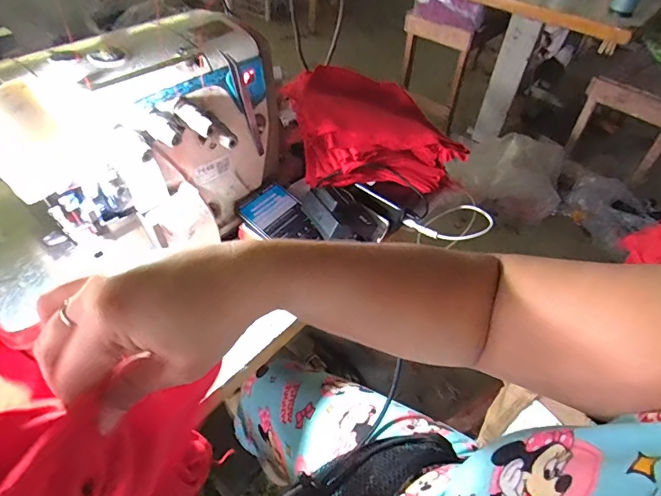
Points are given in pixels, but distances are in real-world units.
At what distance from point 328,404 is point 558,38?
6.873 ft

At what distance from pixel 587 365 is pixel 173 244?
384 millimetres

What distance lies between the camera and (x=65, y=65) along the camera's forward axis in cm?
36.6

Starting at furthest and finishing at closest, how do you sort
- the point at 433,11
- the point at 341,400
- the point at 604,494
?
the point at 433,11 > the point at 341,400 > the point at 604,494

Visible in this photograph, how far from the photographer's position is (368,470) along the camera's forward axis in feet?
1.263

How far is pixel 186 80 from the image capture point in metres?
0.412

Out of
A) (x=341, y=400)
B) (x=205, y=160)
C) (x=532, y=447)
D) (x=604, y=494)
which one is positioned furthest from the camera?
(x=341, y=400)

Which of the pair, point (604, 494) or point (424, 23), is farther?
point (424, 23)

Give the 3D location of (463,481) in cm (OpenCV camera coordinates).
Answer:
(7.7, 13.4, 25.3)

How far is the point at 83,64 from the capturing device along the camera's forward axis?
1.211 ft

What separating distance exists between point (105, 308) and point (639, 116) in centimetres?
183.9

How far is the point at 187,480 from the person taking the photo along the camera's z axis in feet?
1.317

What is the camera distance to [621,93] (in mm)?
1525

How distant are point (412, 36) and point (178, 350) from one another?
2186 millimetres

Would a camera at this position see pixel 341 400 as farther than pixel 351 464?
Yes

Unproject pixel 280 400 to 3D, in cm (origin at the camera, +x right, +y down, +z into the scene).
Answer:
(-6.9, 20.9, 59.3)

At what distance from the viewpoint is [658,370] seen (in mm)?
205

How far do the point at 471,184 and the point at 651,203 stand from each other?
0.721m

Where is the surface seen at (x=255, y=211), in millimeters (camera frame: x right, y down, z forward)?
(-98, -47, 550)

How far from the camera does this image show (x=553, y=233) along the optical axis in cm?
174.3

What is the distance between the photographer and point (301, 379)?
1.961 feet

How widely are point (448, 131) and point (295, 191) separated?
5.589 feet

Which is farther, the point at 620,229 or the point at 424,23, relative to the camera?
the point at 424,23
